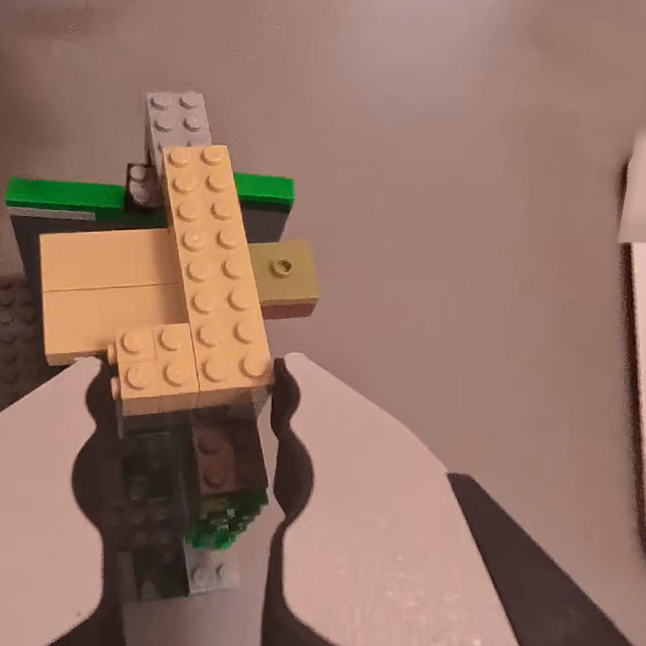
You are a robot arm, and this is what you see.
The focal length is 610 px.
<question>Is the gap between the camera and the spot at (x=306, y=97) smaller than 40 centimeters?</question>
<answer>yes</answer>
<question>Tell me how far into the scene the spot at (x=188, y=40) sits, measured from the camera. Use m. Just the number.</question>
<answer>0.312</answer>
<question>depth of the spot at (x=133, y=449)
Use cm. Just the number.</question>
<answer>19.0</answer>
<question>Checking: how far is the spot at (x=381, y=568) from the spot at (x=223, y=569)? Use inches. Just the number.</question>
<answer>4.6</answer>
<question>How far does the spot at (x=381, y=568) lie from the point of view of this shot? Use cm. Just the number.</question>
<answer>7.7</answer>
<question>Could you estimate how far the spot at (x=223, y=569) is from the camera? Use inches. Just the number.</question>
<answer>7.0</answer>
